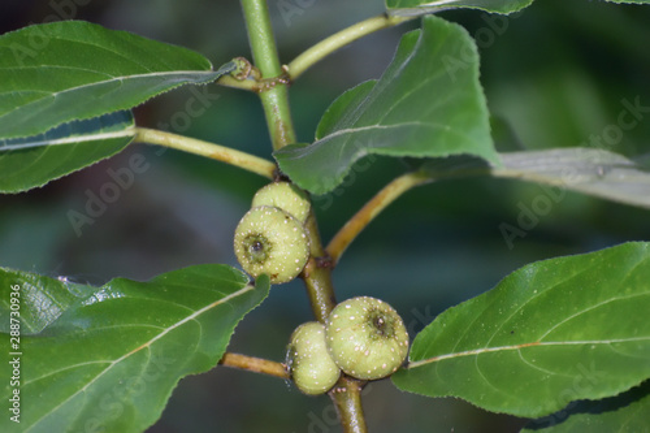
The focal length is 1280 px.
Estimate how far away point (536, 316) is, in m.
0.300
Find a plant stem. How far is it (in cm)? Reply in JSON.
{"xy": [207, 151], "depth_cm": 32.0}
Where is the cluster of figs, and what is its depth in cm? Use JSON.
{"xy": [346, 325], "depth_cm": 30.0}
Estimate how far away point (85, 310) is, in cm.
30.0
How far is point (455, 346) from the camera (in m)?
0.310
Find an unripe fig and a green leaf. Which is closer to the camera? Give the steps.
Unripe fig: pixel (367, 338), depth ≈ 29.9 cm
Green leaf: pixel (402, 111), depth ≈ 26.4 cm
Comparison: 26.4 < 29.9
Closer: green leaf
